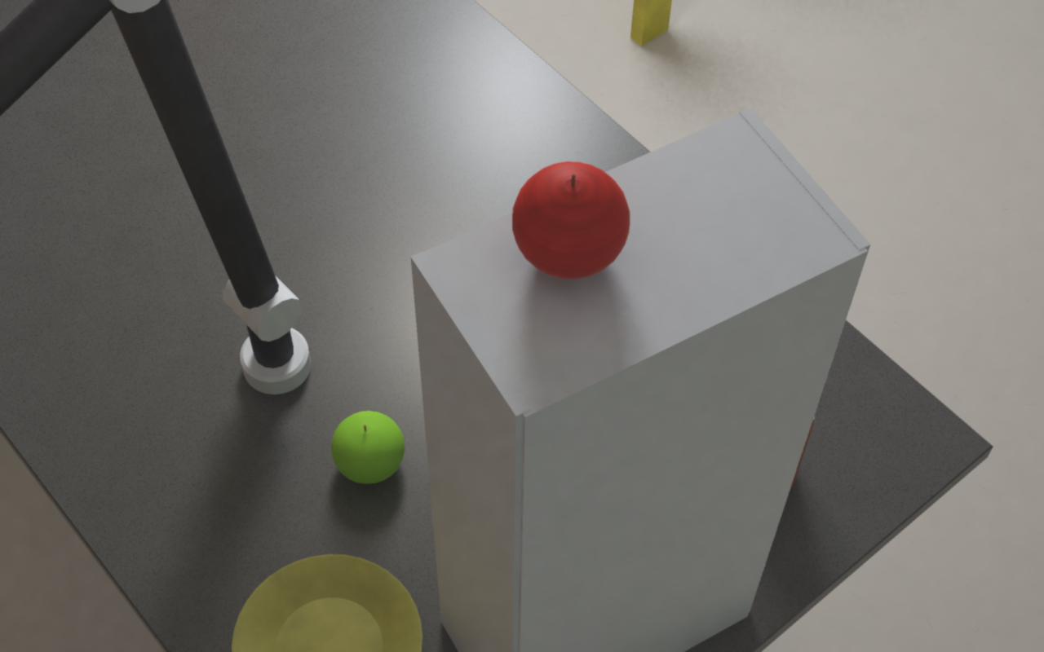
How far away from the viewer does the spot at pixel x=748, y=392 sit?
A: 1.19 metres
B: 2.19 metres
A
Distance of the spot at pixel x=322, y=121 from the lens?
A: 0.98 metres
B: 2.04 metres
B
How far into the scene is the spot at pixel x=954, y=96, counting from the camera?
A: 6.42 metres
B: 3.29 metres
B
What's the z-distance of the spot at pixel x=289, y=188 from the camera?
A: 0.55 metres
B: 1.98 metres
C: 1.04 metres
B
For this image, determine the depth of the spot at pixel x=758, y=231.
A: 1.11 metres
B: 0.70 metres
A
